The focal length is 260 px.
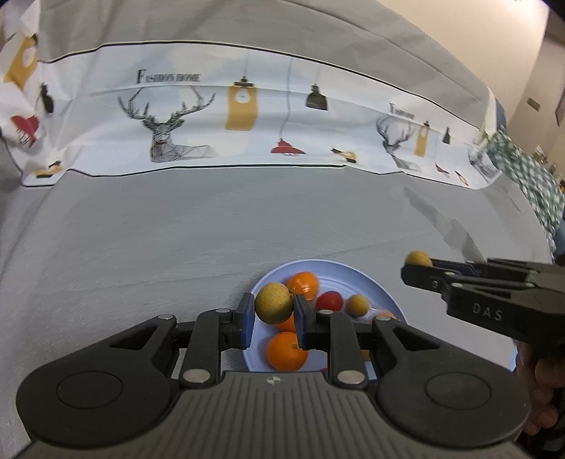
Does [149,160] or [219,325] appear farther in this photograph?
[149,160]

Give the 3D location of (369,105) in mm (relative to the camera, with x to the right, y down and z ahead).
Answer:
(243, -341, 594)

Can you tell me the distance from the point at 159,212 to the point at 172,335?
0.282m

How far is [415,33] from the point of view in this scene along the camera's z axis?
0.515 m

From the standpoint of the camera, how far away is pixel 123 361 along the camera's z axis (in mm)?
60

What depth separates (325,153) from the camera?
0.579 m

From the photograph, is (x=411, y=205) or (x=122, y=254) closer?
(x=122, y=254)

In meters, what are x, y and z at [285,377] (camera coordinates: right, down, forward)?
(0.003, 0.036, 0.061)

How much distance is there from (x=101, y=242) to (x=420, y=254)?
13.61 inches

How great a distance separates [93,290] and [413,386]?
0.956 feet

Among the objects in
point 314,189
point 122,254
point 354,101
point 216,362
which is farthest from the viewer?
point 354,101

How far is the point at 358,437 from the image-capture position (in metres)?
0.040

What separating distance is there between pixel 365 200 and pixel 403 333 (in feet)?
1.429

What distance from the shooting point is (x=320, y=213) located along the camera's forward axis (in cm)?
42.5

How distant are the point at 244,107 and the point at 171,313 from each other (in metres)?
0.423

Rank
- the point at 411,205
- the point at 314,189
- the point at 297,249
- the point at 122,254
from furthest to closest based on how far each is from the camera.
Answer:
the point at 411,205, the point at 314,189, the point at 297,249, the point at 122,254

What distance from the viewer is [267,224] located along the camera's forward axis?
1.233 ft

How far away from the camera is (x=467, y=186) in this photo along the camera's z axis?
802 millimetres

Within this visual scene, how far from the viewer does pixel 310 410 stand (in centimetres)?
4.9

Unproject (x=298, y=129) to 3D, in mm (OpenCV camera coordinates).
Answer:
(51, -242, 560)

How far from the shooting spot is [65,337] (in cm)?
18.3

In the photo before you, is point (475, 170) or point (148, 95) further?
point (475, 170)

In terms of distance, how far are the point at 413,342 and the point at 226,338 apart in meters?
0.073
